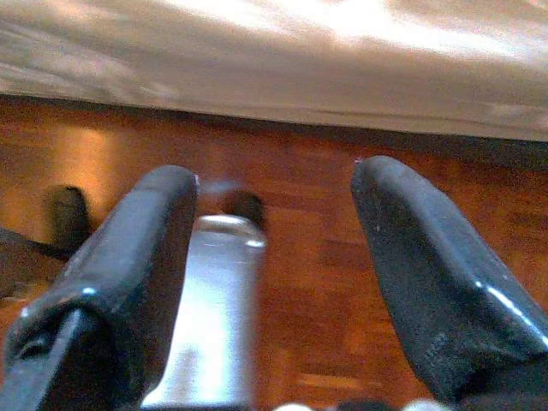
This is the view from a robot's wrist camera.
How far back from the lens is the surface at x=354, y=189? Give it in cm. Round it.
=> 10 cm
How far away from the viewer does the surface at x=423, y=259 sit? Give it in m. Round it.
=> 0.06 m
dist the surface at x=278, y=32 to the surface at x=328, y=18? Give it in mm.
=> 33 mm
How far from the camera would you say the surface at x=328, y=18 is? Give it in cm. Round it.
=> 22 cm
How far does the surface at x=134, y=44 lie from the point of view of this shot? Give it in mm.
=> 240 mm
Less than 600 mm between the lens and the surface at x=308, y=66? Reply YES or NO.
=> YES
